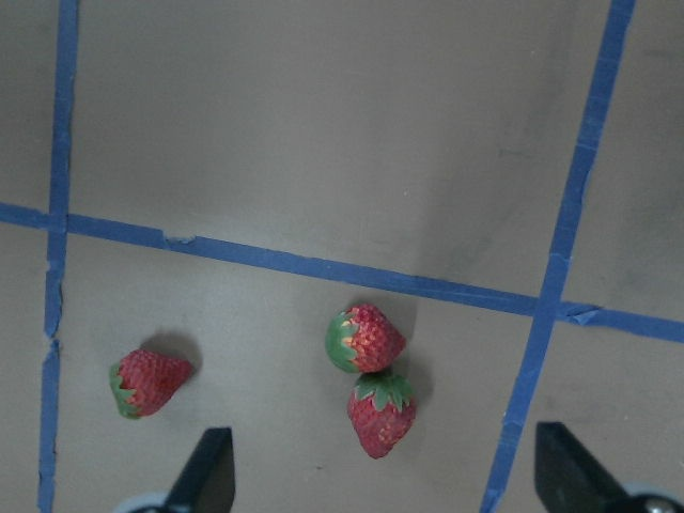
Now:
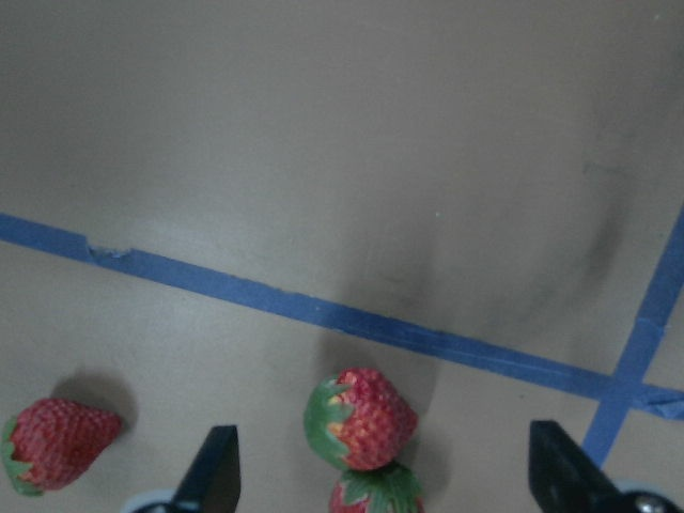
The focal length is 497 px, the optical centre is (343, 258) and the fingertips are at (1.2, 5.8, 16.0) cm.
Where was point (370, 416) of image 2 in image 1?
[370, 331]
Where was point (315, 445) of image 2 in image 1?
[334, 355]
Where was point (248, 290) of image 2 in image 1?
[279, 258]
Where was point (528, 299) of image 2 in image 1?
[474, 247]
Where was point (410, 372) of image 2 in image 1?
[397, 307]
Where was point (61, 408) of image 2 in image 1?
[149, 355]
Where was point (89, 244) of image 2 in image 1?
[165, 235]
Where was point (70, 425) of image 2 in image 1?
[157, 365]
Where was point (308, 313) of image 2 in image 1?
[322, 271]
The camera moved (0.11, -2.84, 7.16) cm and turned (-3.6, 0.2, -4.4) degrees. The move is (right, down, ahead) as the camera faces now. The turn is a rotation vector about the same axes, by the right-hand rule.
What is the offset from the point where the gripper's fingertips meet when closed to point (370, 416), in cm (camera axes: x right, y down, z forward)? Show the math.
Match in image 1: (370, 331)
Lens distortion: small
Without the rotation = (370, 331) rotated by (3.6, -0.2, 4.4) degrees = (364, 301)
Shift in y = 301 - 416 = -115 px
Pixels from centre = 301 - 258 = 43 px
Depth = (focal length * move down - pixels from centre * move ahead) / shift = (497 * (-2.84) - 43 * 7.16) / (-115) = (-1411.48 - 307.88) / (-115) = -1719.36 / (-115) = 15.0 cm
Right of the camera = (x - centre x) * depth / focal length = (370 - 343) * 15.0 / 497 = 0.8 cm
Down from the camera = (y - centre y) * depth / focal length = (416 - 258) * 15.0 / 497 = 4.8 cm
Offset = (right, down, depth) - fingertips = (0.8, 4.8, 15.0) - (1.2, 5.8, 16.0) = (-0.4, -1.0, -1.0) cm
Is that point where the fingertips would close? maybe
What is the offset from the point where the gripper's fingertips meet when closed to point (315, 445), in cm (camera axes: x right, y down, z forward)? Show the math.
Match in image 1: (334, 355)
Lens distortion: small
Without the rotation = (334, 355) rotated by (3.6, -0.2, 4.4) degrees = (326, 322)
Shift in y = 322 - 445 = -123 px
Pixels from centre = 322 - 258 = 64 px
Depth = (focal length * move down - pixels from centre * move ahead) / shift = (497 * (-2.84) - 64 * 7.16) / (-123) = (-1411.48 - 458.24) / (-123) = -1869.72 / (-123) = 15.2 cm
Right of the camera = (x - centre x) * depth / focal length = (315 - 343) * 15.2 / 497 = -0.9 cm
Down from the camera = (y - centre y) * depth / focal length = (445 - 258) * 15.2 / 497 = 5.7 cm
Offset = (right, down, depth) - fingertips = (-0.9, 5.7, 15.2) - (1.2, 5.8, 16.0) = (-2.1, -0.1, -0.8) cm
Is that point where the fingertips would close? maybe
